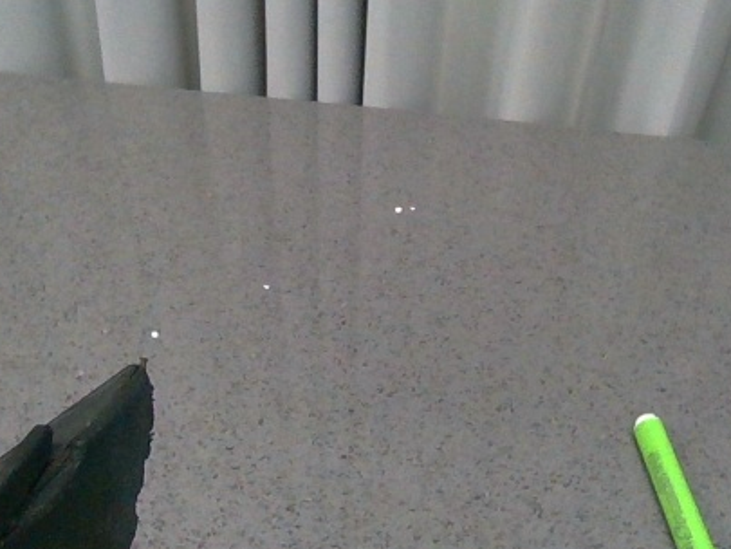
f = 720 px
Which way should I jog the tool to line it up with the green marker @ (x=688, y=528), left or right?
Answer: For the green marker @ (x=688, y=528), it's right.
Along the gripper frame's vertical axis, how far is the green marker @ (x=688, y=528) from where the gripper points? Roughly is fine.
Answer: It's 8 in down in the gripper's frame.
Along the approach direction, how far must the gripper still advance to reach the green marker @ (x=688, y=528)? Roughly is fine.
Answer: 5 in.
